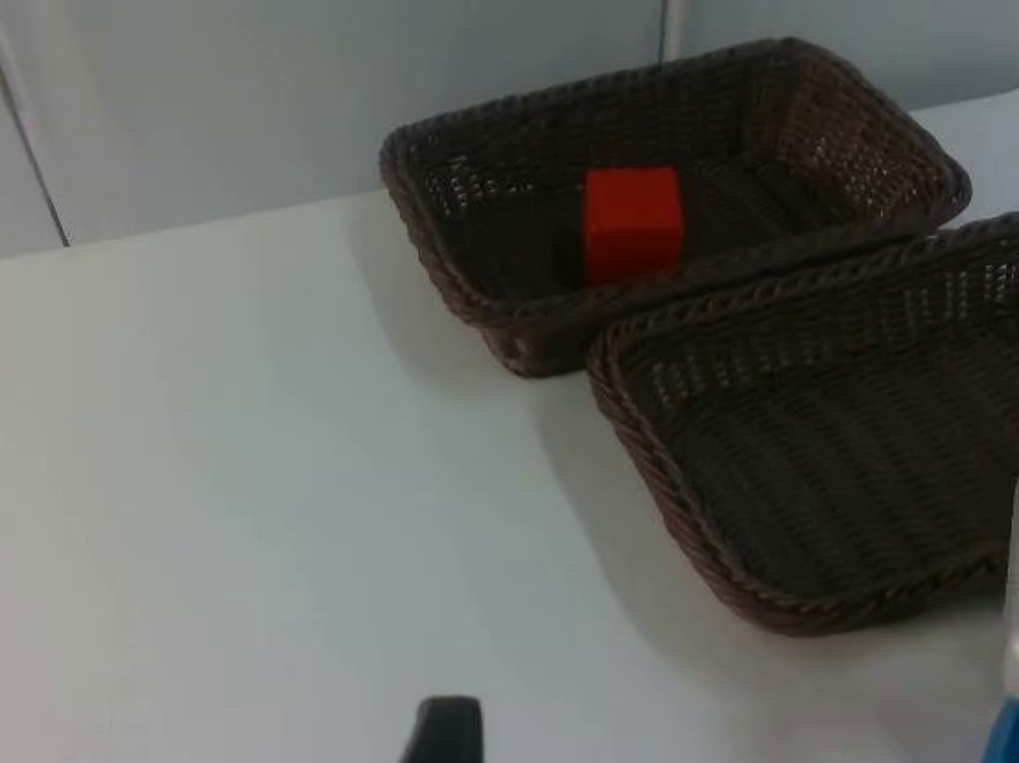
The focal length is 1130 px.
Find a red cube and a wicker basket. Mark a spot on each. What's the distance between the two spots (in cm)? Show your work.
Red cube: pixel (632, 203), depth ≈ 61.0 cm
Wicker basket: pixel (804, 166), depth ≈ 70.2 cm
Difference across the image ≈ 12.8 cm
Depth difference = 70.2 - 61.0 = 9.2 cm
Total distance = √(difference across the image² + depth difference²) = √(12.8² + 9.2²) = 15.8 cm
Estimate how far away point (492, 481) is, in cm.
57.9
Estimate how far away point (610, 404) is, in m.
0.526
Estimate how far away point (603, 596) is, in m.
0.527
